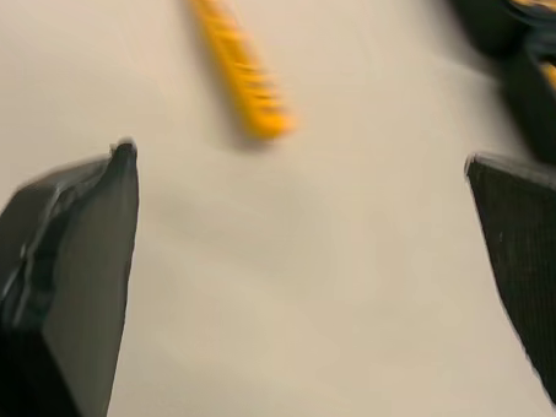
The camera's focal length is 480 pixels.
Operator: Determine whether the surface at 555,1 or the surface at 539,286 is closer to the camera. Format: JSON
Robot: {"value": "surface at 539,286"}
Operator: Range to the surface at 538,317? Measure in centimetres. Format: JSON
Robot: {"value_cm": 7.7}
Operator: what is distance between the surface at 539,269 and the surface at 511,313
Measure in centimetres. Format: JSON
Robot: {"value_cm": 1.4}
